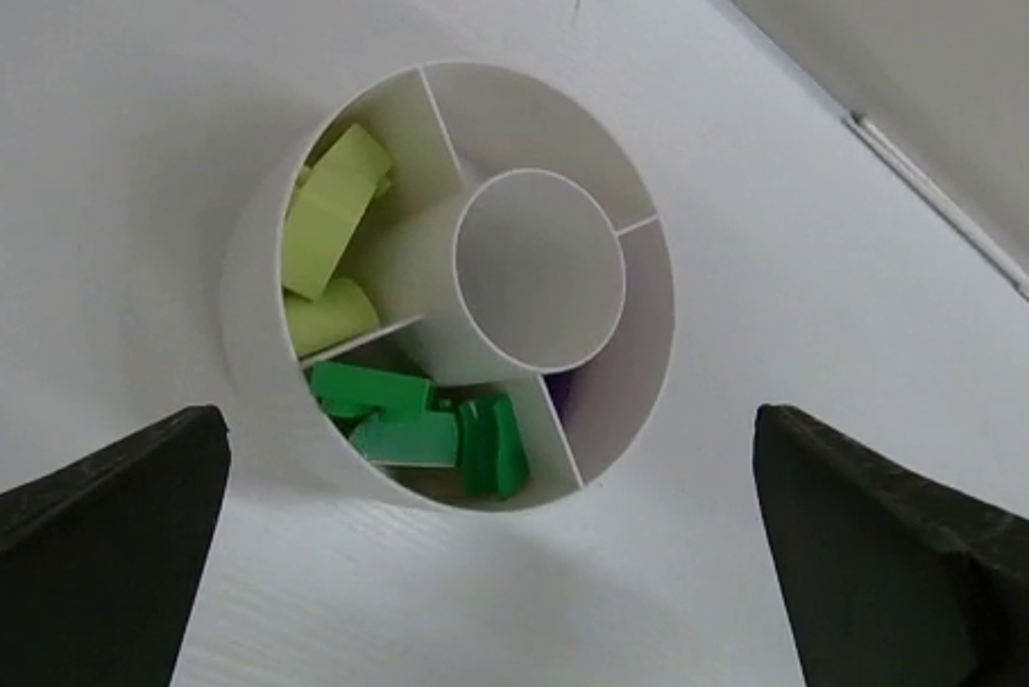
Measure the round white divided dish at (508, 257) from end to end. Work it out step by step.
True span ≈ 15.7 cm
Edge pixels: (223, 287), (672, 287)
Span in the image = 672 - 223 = 449 px
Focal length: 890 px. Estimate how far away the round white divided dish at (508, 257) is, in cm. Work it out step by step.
Distance from the camera = focal length · true span / span in the image = 890 · 15.7 / 449 = 31.1 cm
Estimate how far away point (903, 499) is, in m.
0.10
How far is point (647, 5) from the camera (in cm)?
46.5
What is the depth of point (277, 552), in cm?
33.0
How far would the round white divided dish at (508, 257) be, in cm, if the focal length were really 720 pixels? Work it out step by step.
Distance from the camera = focal length · true span / span in the image = 720 · 15.7 / 449 = 25.2 cm
